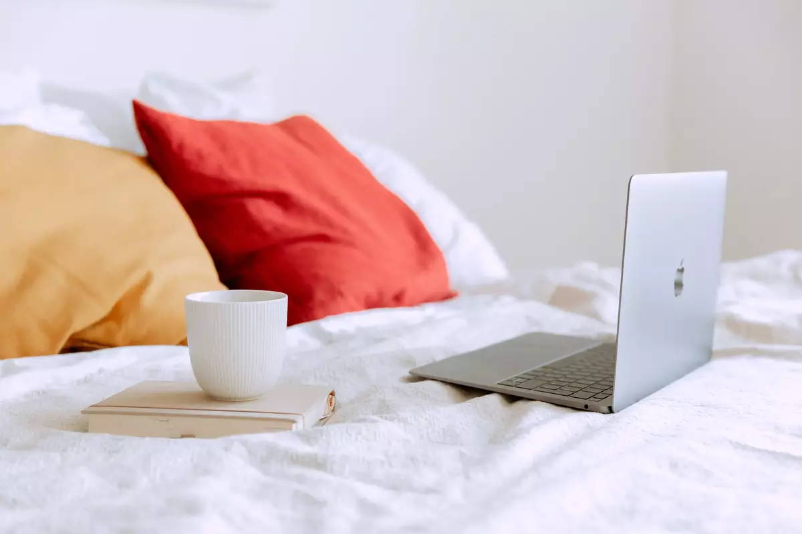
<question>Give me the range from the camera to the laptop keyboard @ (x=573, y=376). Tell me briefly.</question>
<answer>About 1.12 m from the camera.</answer>
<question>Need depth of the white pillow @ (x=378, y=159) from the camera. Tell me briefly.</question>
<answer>About 1.76 m.</answer>
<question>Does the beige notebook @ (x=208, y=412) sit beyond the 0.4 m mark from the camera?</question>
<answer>Yep</answer>
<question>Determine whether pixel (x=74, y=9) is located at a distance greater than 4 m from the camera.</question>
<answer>Nope</answer>
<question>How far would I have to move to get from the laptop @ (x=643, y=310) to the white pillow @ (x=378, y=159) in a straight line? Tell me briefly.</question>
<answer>Straight line: 0.75 m.</answer>
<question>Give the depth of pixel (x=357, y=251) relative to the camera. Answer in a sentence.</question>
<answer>It's about 1.46 m away.</answer>
